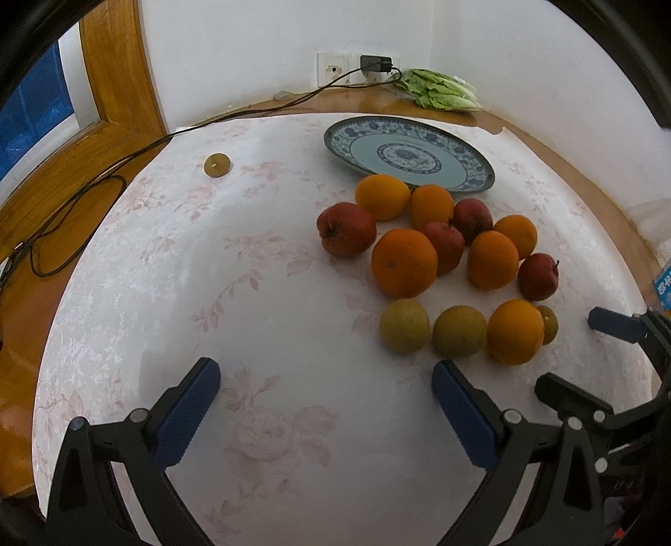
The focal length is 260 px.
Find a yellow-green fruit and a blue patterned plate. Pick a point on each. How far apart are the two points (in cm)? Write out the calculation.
Yellow-green fruit: pixel (404, 321), depth ≈ 10.7 cm
Blue patterned plate: pixel (415, 152), depth ≈ 23.5 cm
Difference in the image plane ≈ 17.1 cm
Depth difference = 23.5 - 10.7 = 12.8 cm
Total distance = √(difference in the image plane² + depth difference²) = √(17.1² + 12.8²) = 21.4 cm
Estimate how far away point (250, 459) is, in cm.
8.9
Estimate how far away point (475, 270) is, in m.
0.130
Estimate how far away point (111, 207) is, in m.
0.207
